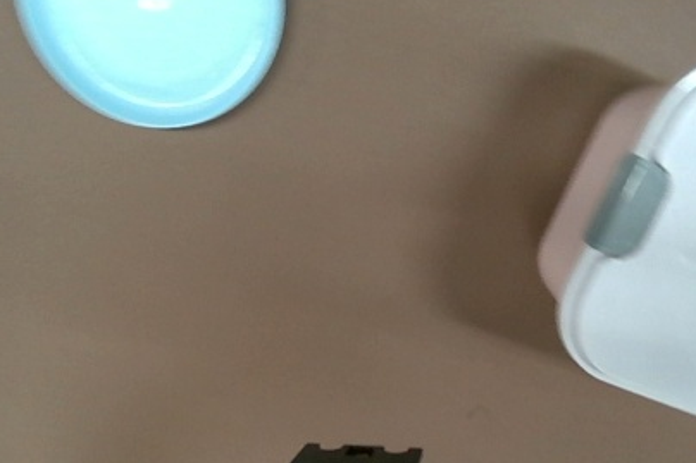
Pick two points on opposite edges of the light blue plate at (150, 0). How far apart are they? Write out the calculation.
Real size ≈ 18.9 cm
Edges: (18, 13), (283, 13)
Size in the image = 283 - 18 = 265 px
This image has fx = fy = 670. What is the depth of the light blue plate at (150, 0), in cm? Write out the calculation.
Depth = focal length · real size / size in the image = 670 · 18.9 / 265 = 47.8 cm
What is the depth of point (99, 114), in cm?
52.5
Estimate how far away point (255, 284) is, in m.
0.59
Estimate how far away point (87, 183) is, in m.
0.54
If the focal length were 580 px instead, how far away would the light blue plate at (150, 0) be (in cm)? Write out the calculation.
Depth = focal length · real size / size in the image = 580 · 18.9 / 265 = 41.4 cm
